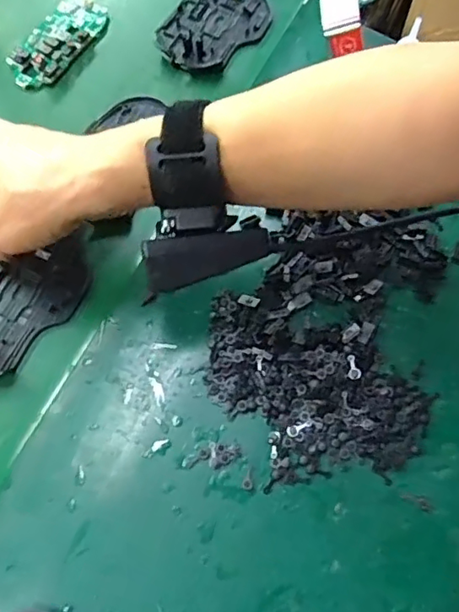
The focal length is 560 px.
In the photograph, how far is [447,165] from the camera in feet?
0.858

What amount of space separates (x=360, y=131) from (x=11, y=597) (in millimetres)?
293

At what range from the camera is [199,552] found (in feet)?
1.000

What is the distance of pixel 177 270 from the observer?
30.3cm

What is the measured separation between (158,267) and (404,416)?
0.559 feet

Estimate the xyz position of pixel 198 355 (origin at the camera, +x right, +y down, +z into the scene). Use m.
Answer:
(-0.019, 0.031, 0.346)

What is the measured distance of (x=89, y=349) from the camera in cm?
34.7

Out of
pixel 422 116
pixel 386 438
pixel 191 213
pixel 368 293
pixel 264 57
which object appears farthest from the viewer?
pixel 264 57

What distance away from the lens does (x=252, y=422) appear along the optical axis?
1.083ft

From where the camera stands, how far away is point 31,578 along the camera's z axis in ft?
0.976

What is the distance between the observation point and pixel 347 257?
367 mm

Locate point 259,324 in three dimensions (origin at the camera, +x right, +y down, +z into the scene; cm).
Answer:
(1.9, 1.2, 34.9)

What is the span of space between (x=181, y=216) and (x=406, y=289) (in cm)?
16.1

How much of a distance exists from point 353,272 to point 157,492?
18.3 cm

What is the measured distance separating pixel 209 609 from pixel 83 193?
0.226m

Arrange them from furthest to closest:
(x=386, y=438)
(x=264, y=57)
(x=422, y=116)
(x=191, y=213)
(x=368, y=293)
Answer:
1. (x=264, y=57)
2. (x=368, y=293)
3. (x=386, y=438)
4. (x=191, y=213)
5. (x=422, y=116)

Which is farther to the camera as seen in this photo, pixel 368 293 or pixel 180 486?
pixel 368 293

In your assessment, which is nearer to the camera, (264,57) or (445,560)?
(445,560)

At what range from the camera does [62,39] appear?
0.452m

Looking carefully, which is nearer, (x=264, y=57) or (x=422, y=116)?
(x=422, y=116)

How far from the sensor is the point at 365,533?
0.309 metres

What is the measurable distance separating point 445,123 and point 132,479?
0.812 feet

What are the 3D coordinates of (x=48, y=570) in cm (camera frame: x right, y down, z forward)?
(-9.7, 14.2, 30.0)
